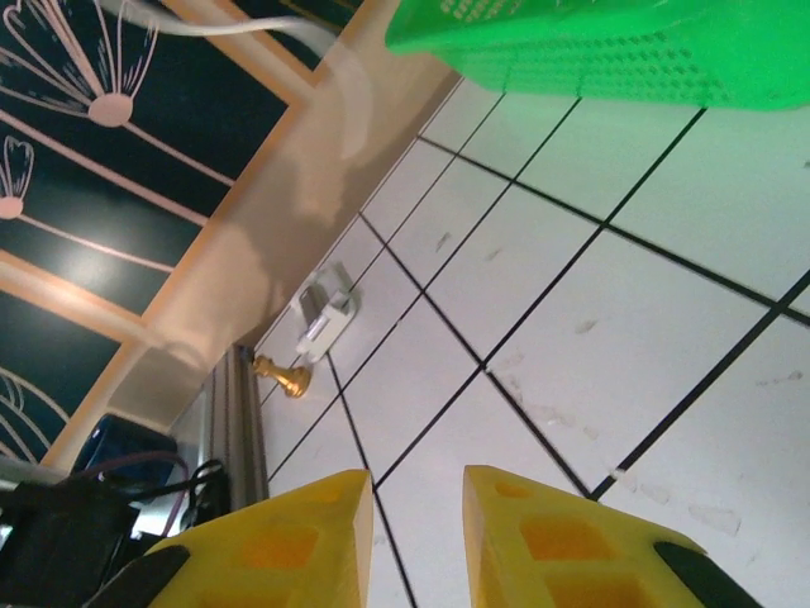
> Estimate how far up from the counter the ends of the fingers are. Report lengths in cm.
12.5 centimeters.
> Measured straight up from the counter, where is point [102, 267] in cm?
17.3 centimeters.
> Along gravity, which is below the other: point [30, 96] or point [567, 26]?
Point [567, 26].
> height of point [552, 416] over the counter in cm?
0.0 centimeters.
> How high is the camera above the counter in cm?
19.0 centimeters.
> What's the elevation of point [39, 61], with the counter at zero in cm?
30.9 centimeters.
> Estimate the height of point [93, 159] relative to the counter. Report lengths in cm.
23.4 centimeters.
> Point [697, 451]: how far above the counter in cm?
0.0 centimeters.
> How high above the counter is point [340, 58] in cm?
9.4 centimeters.
